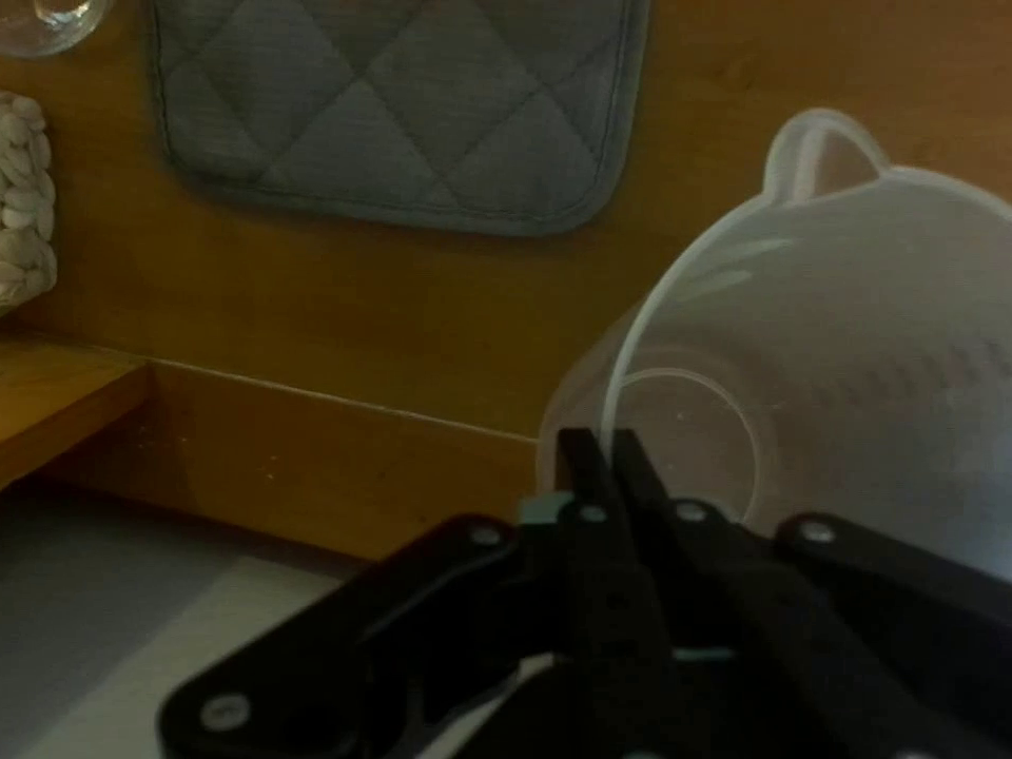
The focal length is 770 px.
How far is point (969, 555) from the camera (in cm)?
20.9
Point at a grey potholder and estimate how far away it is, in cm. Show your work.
Pixel: (403, 112)
Edges: (158, 117), (630, 117)
Span in the image = 630 - 158 = 472 px
Real span: about 20.4 cm
Depth = focal length * real span / span in the image = 770 * 20.4 / 472 = 33.3 cm
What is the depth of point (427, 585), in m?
0.107
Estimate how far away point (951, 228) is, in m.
0.180
